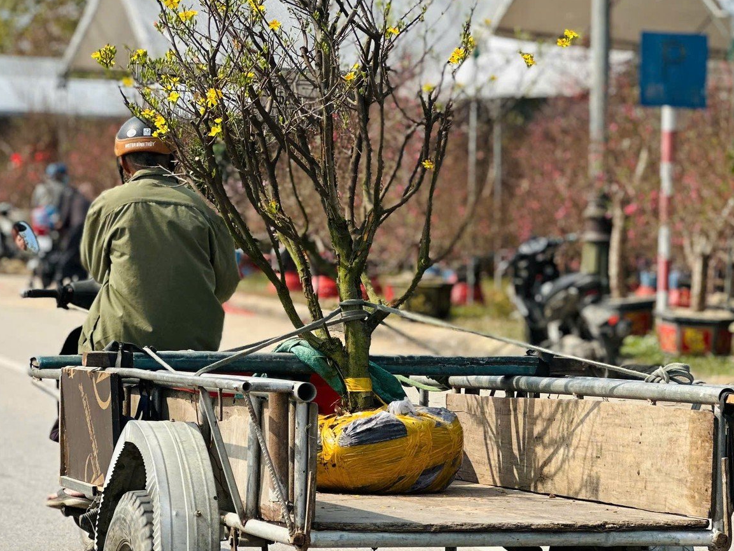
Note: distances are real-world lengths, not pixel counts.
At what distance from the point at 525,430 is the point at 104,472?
51.8 inches

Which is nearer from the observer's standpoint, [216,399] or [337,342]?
[216,399]

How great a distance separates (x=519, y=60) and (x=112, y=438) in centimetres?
1593

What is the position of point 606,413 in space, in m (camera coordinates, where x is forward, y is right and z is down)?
(4.68, 0.69, 0.39)

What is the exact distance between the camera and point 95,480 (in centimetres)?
509

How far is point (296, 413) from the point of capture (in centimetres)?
397

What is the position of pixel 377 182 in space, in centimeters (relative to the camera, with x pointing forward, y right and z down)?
(535, 3, -31)

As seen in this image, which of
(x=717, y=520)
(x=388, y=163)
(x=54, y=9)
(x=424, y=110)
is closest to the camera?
(x=717, y=520)

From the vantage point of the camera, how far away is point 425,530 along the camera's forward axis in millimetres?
4041

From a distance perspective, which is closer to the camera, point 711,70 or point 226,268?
point 226,268

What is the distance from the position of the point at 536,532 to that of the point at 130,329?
2.12 metres

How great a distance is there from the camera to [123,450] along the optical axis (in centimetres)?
467

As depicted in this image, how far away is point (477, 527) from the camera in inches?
161

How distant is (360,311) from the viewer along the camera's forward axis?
5.18 m

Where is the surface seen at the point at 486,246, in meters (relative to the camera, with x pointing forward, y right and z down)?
(20.61, 1.51, -0.36)

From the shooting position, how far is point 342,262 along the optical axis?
211 inches

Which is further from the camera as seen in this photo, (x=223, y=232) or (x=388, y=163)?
(x=388, y=163)

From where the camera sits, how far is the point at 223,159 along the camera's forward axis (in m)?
13.4

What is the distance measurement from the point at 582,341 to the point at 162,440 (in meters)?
10.1

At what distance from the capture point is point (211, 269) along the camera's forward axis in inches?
235

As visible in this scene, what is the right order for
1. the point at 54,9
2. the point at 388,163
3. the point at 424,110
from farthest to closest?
the point at 54,9
the point at 388,163
the point at 424,110

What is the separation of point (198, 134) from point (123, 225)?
51cm

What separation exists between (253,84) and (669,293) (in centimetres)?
1192
